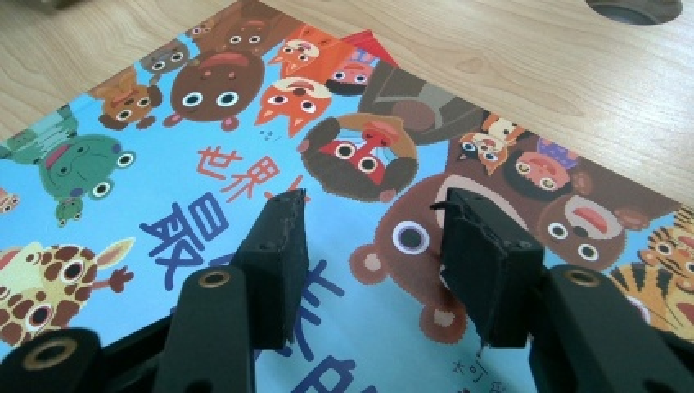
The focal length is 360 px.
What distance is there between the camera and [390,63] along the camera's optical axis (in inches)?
6.93

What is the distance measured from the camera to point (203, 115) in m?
0.15

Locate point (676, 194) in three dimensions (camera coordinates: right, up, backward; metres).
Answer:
(0.130, 0.001, -0.139)

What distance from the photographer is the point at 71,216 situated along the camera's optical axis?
0.13m

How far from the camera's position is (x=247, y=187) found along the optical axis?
129mm

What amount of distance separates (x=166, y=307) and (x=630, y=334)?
0.11 meters

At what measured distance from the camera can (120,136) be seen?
0.15 m

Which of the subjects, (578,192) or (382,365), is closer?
(382,365)

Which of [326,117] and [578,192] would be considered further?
[326,117]

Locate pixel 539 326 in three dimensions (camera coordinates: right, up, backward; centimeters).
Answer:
(3.6, -2.5, -6.6)

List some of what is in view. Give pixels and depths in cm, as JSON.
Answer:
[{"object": "animal cover", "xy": [164, 154], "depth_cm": 14.0}]

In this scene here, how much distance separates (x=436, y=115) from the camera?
141 mm

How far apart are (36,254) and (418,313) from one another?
0.13 m

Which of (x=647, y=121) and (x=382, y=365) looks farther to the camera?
(x=647, y=121)

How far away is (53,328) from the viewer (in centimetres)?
10.6

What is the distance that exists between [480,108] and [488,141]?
17 mm

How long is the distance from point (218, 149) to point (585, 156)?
15.3 cm

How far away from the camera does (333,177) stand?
12.8 cm
